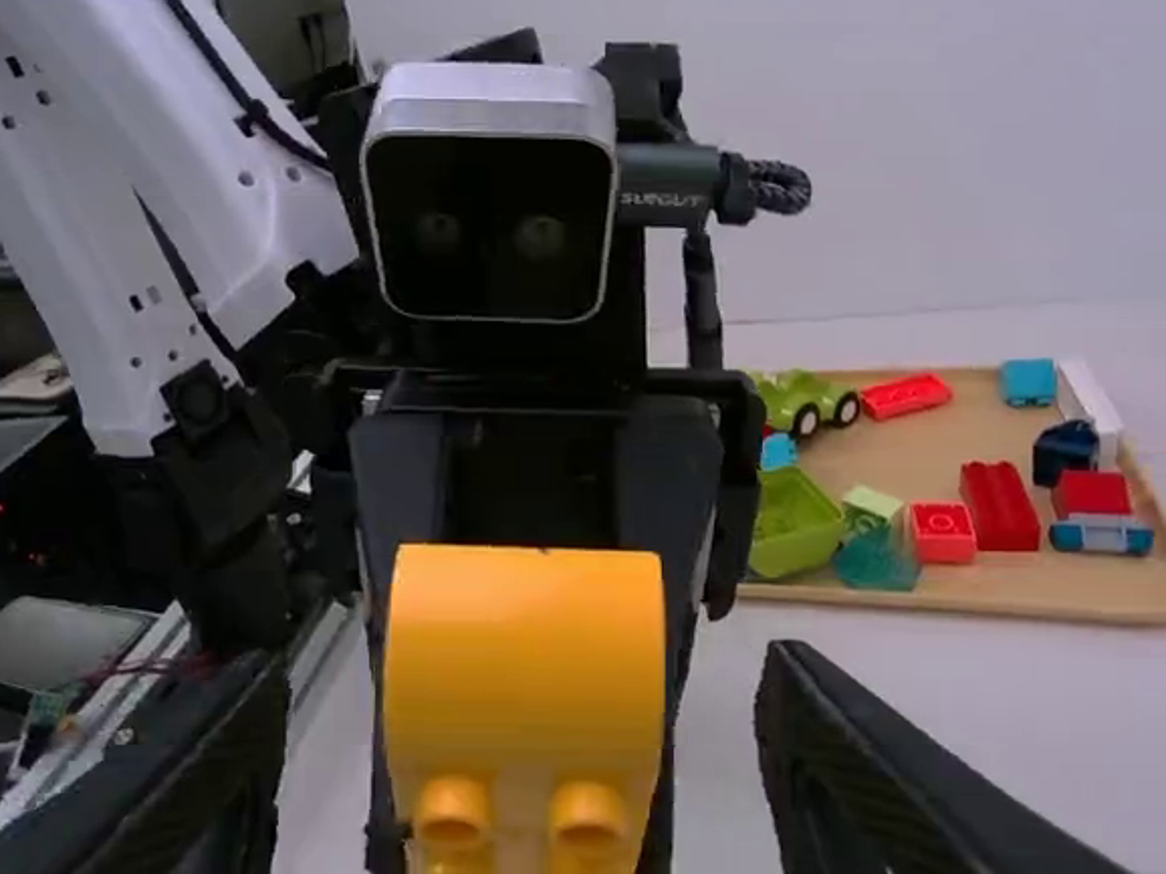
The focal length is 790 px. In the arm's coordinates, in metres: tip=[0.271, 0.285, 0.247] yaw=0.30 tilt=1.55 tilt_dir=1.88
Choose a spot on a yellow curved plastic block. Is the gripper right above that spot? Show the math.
Yellow curved plastic block: at (525, 663)
Spot straight below the gripper: (528, 689)
Offset right in the image: about 0.002 m
Offset up in the image: about -0.005 m (measured parallel to the ground, though from here the point appears above the landing spot)
Image right, in the arm's axes = (cos(yaw), sin(yaw)) = (cos(0.30), sin(0.30)) = (0.955, 0.296)
Image up, in the arm's axes = (-sin(yaw), cos(yaw)) = (-0.296, 0.955)
Move = offset right * image right + offset up * image up = 0.002 * (0.955, 0.296) + (-0.005) * (-0.296, 0.955) = (0.003, -0.004) m
Goal = tip + move = (0.271, 0.285) + (0.003, -0.004) = (0.274, 0.281) m
Length of the move = sqrt(0.003^2 + (-0.004)^2) = 0.005 m
Lined up (within 0.02 m)? 0.005 < 0.02, so yes
